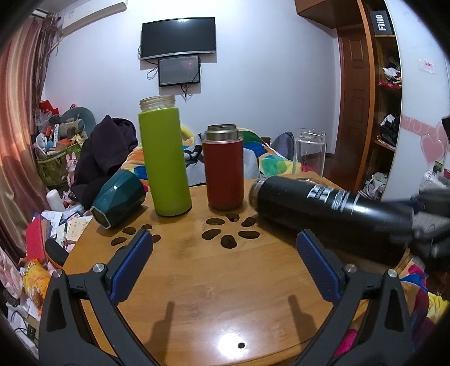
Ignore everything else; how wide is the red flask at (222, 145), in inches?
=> The breadth of the red flask at (222, 145) is about 2.2 inches.
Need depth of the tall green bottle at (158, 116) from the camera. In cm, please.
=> From the viewpoint of this photo, the tall green bottle at (158, 116) is 20.2 centimetres away.
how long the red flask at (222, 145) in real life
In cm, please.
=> Tip to tip, the red flask at (222, 145) measures about 12.9 centimetres.
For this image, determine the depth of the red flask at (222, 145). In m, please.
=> The range from the camera to the red flask at (222, 145) is 0.227 metres.
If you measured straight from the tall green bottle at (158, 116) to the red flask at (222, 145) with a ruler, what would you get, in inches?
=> The direct distance between the tall green bottle at (158, 116) and the red flask at (222, 145) works out to 3.7 inches.
